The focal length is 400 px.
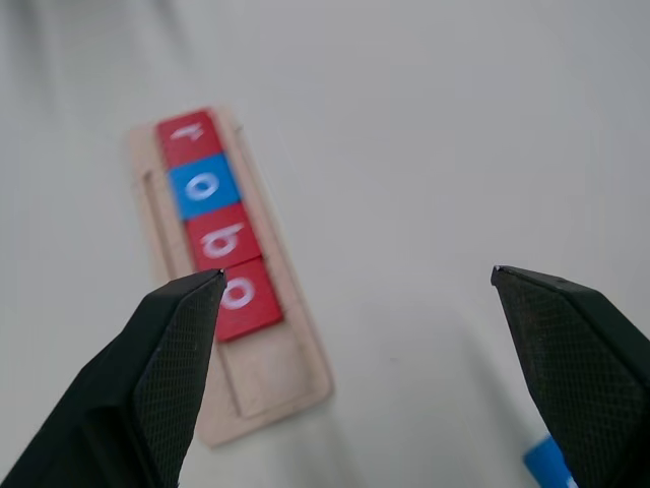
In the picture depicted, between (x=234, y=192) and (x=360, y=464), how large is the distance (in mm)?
148

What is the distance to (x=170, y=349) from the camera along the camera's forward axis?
6.8 cm

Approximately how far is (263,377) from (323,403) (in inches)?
1.20

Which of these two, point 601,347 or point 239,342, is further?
point 239,342

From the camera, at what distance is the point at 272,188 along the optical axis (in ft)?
0.75

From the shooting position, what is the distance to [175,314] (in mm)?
72

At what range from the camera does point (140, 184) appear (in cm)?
22.4

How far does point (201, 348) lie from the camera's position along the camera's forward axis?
0.08 metres

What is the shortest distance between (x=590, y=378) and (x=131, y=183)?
0.23 m

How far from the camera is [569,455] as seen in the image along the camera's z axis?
7.3 cm

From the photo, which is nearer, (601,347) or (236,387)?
(601,347)

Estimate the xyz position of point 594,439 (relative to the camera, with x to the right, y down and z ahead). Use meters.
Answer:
(0.046, 0.033, 0.066)

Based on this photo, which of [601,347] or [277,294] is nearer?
[601,347]

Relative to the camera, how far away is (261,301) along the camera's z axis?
0.647 feet

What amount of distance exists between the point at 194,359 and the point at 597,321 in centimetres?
7.4

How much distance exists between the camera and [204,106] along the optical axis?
0.25 m

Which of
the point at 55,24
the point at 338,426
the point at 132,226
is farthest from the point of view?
the point at 55,24

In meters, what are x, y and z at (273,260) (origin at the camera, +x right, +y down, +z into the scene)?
(-0.024, 0.010, 0.210)

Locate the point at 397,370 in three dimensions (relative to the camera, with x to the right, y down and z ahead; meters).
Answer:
(0.038, 0.061, 0.191)

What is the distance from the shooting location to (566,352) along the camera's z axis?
7.3 centimetres

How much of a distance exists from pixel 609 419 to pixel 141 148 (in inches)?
9.59

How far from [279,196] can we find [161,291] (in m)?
0.15

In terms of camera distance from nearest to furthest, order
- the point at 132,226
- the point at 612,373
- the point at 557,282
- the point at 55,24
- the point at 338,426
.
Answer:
the point at 612,373 → the point at 557,282 → the point at 338,426 → the point at 132,226 → the point at 55,24
